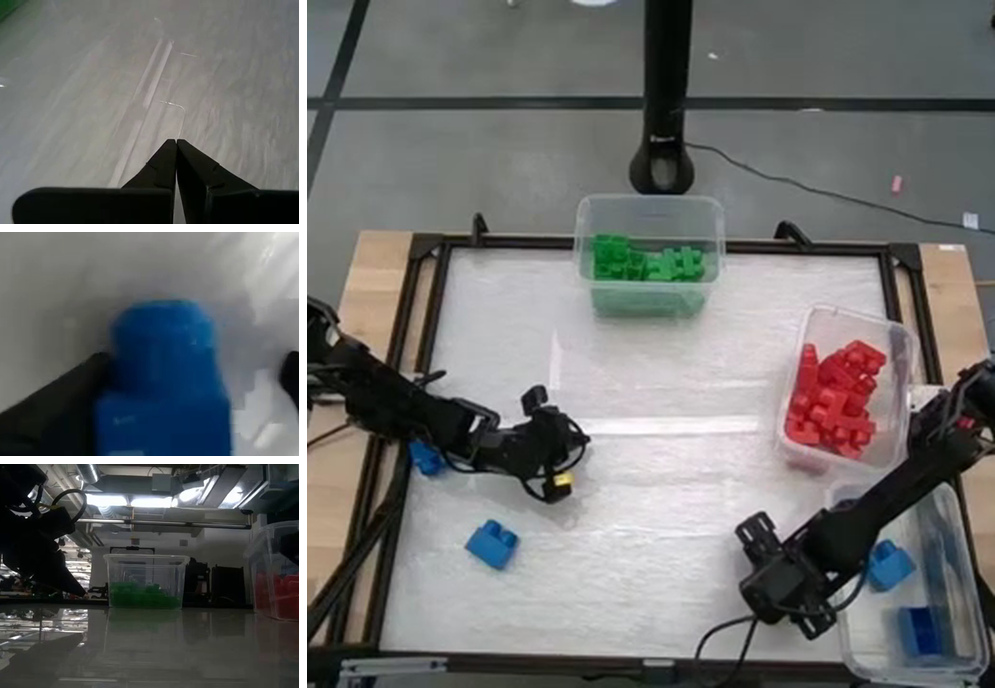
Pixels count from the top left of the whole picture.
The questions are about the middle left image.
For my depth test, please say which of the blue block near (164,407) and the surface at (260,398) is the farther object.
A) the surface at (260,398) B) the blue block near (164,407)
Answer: A
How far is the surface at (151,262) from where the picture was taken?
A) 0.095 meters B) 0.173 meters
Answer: A
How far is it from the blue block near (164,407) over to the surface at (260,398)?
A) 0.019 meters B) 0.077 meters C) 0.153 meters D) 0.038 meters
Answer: D
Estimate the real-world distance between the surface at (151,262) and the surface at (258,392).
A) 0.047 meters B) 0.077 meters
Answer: A
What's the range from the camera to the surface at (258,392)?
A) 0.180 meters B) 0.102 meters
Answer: B
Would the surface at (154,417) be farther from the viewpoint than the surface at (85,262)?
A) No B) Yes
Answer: A
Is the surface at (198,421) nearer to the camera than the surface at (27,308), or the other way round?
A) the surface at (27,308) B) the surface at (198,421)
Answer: B
